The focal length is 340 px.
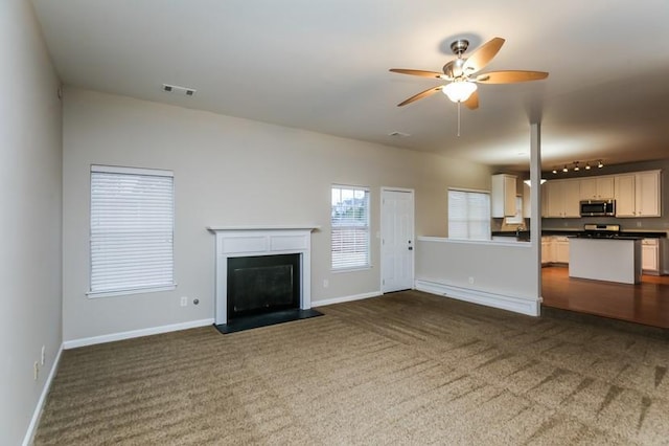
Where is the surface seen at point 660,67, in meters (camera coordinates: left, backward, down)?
(-3.10, -3.21, -1.48)

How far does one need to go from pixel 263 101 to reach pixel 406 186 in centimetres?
355

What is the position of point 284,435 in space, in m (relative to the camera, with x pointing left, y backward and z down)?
(0.32, -2.19, 1.37)

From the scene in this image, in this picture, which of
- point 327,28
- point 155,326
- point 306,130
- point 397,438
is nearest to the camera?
point 397,438

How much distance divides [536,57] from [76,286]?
5.18 metres

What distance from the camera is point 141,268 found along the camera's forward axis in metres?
4.09

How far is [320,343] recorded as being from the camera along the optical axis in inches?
150

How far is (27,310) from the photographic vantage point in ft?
7.27

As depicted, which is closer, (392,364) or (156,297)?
(392,364)

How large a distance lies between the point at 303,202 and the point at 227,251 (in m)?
1.46

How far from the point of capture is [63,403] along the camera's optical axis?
2561mm

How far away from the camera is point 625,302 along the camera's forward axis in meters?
5.16

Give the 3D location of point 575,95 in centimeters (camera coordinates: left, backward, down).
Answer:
(-280, -392, -148)

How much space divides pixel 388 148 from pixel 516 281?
3196 millimetres

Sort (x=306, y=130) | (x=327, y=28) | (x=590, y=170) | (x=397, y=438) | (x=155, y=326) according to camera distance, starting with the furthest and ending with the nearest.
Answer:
(x=590, y=170)
(x=306, y=130)
(x=155, y=326)
(x=327, y=28)
(x=397, y=438)

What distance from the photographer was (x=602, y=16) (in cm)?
240

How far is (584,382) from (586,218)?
7.93 m

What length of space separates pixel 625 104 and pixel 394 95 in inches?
115

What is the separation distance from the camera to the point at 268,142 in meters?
5.05

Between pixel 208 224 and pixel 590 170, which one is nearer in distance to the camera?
pixel 208 224

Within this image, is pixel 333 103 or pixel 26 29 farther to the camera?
pixel 333 103

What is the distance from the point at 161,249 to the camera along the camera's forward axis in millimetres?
4223

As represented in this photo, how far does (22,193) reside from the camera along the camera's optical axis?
209cm
